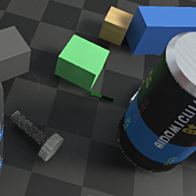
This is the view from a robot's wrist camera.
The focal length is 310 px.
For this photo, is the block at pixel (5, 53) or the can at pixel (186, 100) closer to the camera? It looks like the can is nearer.
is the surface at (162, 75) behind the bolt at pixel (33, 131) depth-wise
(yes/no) No
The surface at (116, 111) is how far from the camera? It's 321 millimeters away.
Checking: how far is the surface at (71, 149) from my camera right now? It's 286 millimeters away.
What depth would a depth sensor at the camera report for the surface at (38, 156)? The surface at (38, 156) sits about 275 millimeters away.
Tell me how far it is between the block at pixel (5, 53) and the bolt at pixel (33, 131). It's about 78 millimeters.
